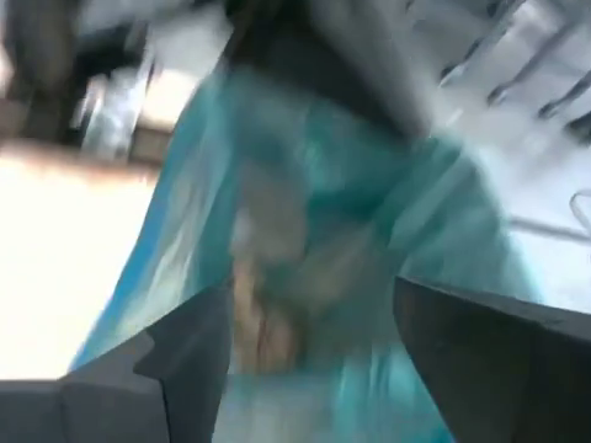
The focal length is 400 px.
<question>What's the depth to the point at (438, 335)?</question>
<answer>Roughly 8.5 cm.</answer>
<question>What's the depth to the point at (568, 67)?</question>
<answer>Roughly 303.3 cm.</answer>
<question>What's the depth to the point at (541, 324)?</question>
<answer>Roughly 6.0 cm.</answer>
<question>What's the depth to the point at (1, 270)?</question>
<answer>Roughly 33.7 cm.</answer>
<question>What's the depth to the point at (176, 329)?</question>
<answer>Roughly 7.2 cm.</answer>
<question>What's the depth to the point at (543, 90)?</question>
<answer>Roughly 352.0 cm.</answer>
